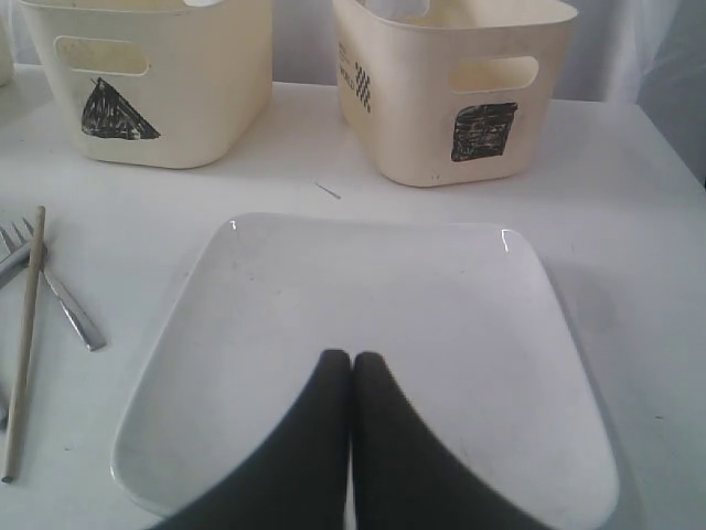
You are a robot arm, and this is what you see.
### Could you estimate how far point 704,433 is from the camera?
0.304 meters

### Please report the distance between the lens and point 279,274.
0.409 meters

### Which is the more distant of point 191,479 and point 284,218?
point 284,218

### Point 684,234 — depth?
0.457 meters

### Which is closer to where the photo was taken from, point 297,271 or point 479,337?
point 479,337

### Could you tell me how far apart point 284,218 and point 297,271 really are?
0.058 meters

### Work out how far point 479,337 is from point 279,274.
0.152 meters

